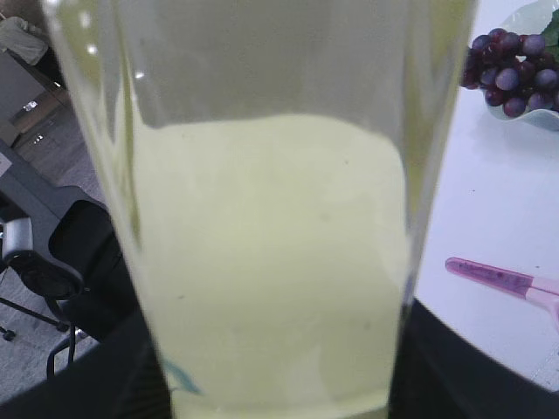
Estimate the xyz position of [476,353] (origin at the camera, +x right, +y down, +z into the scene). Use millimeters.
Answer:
(35, 29, 78)

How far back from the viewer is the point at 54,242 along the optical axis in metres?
0.416

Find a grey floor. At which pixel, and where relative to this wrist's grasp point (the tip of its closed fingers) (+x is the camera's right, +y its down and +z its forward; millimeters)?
(36, 340), offset (-1307, 766, 2188)

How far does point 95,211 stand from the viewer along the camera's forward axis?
0.480 m

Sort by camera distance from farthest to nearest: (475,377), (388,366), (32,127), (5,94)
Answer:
(32,127) → (5,94) → (388,366) → (475,377)

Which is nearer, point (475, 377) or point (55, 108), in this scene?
point (475, 377)

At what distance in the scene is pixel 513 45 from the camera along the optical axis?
1.242 ft

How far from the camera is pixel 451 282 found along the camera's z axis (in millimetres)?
370

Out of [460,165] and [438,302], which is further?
[460,165]

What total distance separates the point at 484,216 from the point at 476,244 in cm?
3.2

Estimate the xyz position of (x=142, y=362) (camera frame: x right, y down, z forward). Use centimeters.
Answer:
(-2.4, 3.0, 7.6)

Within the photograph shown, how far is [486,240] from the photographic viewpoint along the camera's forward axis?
37.9cm

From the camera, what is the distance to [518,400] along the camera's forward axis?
0.062 meters

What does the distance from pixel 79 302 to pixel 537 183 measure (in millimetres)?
473

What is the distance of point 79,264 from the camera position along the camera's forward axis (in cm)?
43.3

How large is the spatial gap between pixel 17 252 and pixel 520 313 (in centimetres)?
42.5

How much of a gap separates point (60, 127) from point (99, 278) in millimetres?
5299

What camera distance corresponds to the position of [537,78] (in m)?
0.371
